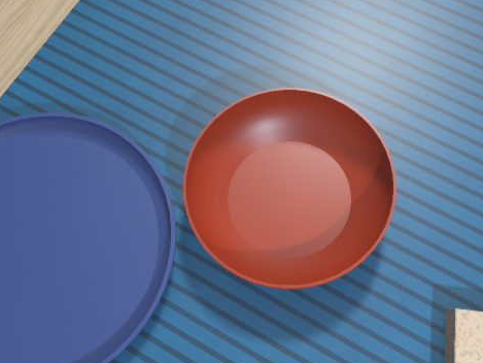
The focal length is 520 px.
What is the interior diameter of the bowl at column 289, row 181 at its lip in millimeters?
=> 170mm
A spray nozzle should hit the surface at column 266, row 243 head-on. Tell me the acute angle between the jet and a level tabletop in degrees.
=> 90°
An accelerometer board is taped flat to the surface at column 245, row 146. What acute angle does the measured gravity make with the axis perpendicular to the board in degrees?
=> 32°
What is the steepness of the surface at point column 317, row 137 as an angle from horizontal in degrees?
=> 32°
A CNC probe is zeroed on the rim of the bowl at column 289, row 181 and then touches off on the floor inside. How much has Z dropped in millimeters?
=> 42mm
